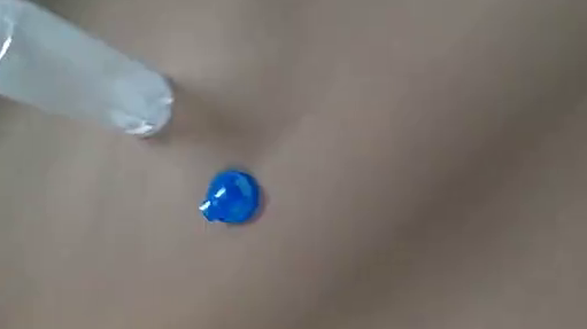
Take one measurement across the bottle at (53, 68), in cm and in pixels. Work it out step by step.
True size ≈ 8.6 cm
Opposite edges: (36, 106), (73, 26)
Apparent size = √((73 - 36)² + (106 - 26)²) = 88 px
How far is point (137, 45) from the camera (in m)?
0.593
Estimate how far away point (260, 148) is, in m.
0.527
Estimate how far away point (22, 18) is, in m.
0.374
